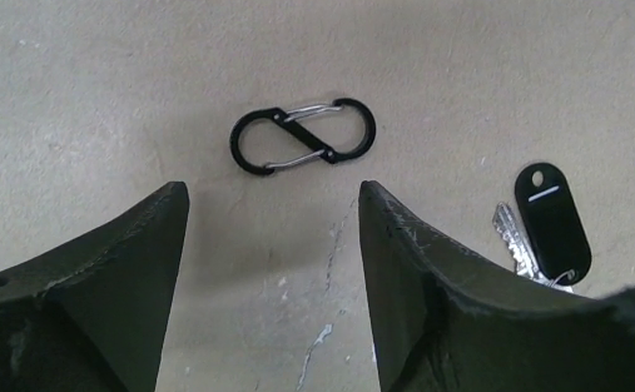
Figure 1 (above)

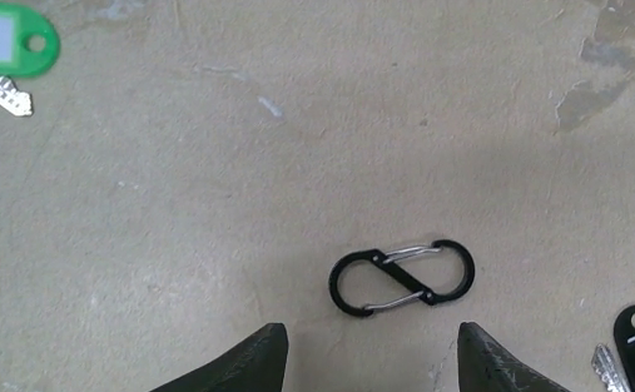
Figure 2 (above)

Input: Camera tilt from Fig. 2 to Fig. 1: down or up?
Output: Down
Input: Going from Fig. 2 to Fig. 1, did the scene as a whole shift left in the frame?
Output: Yes
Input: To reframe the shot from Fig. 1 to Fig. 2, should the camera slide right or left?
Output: Left
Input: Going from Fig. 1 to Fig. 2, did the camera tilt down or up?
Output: Up
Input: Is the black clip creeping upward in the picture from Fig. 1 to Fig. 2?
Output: No
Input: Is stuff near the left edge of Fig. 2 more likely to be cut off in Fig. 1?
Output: Yes
